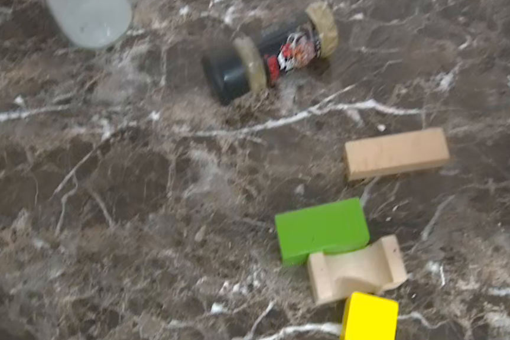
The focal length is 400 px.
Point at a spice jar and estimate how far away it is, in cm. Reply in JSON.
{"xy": [270, 51], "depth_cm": 30.7}
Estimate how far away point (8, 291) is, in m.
0.302
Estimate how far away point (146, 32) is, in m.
0.365
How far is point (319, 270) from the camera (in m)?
0.262
